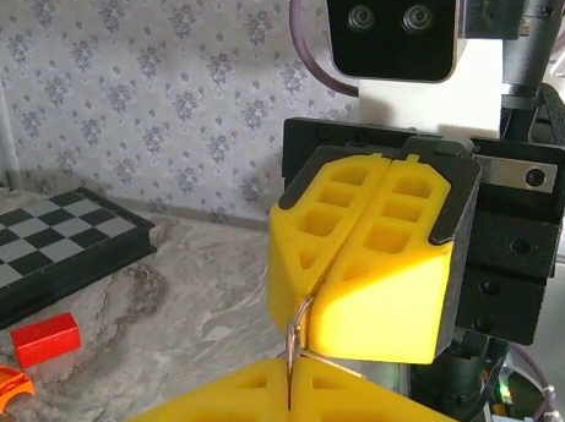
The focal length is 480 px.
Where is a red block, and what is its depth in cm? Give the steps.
Location: (38, 341)
Endpoints: (41, 322), (52, 356)
Apparent size = sqrt((52 - 41)^2 + (356 - 322)^2) = 36 px
Actual size: about 3.7 cm
Distance from the camera = focal length * actual size / apparent size = 480 * 3.7 / 36 = 49.3 cm
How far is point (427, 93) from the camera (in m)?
0.175
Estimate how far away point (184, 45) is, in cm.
72.9
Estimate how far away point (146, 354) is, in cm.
50.9
